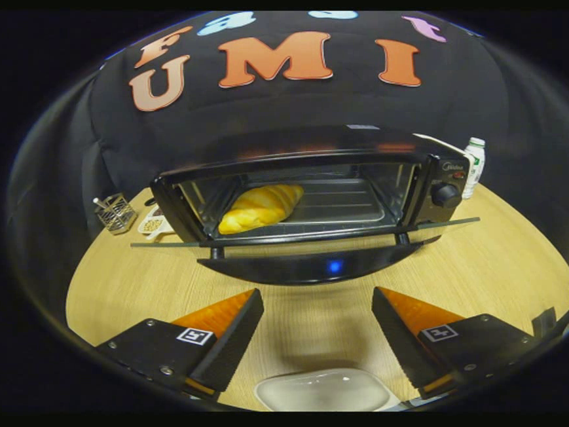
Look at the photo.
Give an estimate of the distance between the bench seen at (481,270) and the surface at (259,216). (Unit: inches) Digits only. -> 14.9
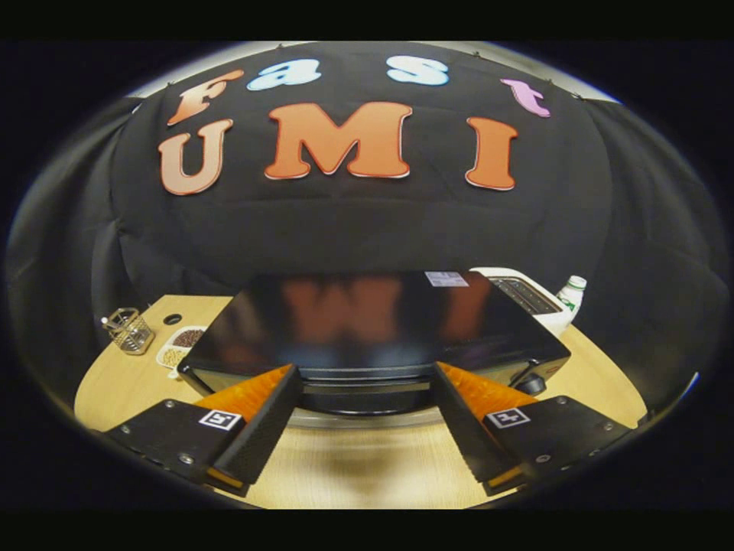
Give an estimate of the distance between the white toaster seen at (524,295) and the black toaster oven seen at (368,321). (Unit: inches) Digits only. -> 12.9
